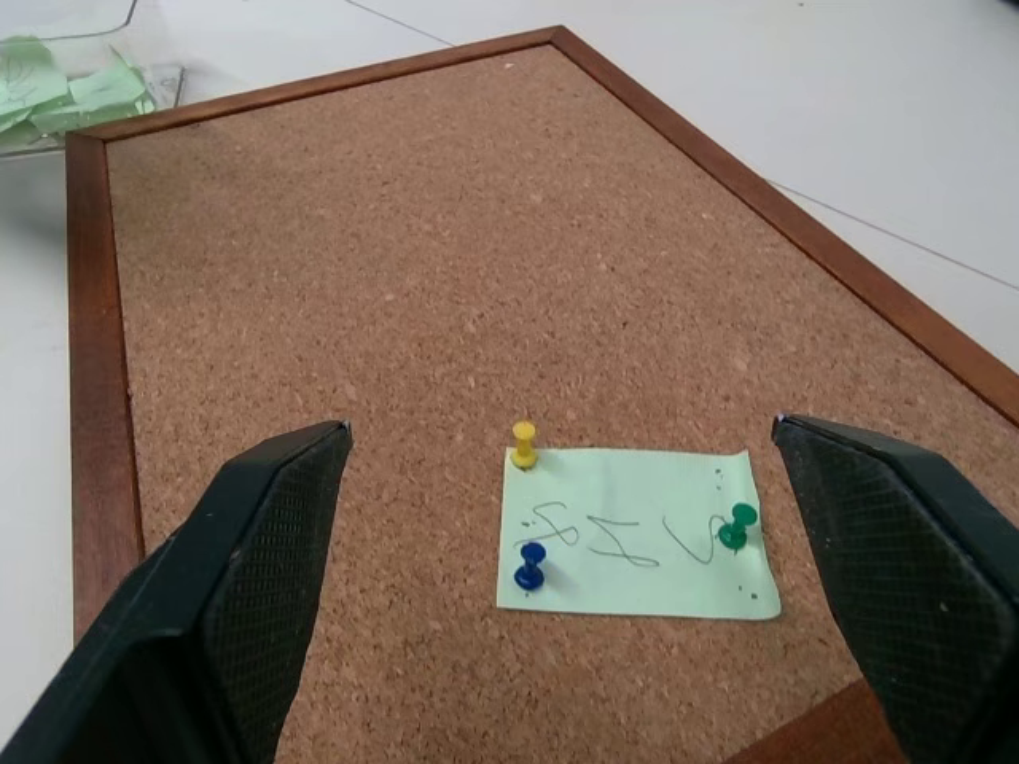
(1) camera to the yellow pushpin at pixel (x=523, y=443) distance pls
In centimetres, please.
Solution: About 18.5 centimetres
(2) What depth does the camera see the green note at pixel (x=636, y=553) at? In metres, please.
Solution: About 0.174 metres
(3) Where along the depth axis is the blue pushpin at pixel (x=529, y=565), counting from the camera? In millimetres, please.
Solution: About 168 millimetres
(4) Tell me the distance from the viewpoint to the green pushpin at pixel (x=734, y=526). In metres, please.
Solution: About 0.172 metres
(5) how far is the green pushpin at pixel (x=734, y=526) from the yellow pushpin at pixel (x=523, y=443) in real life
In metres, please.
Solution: About 0.063 metres
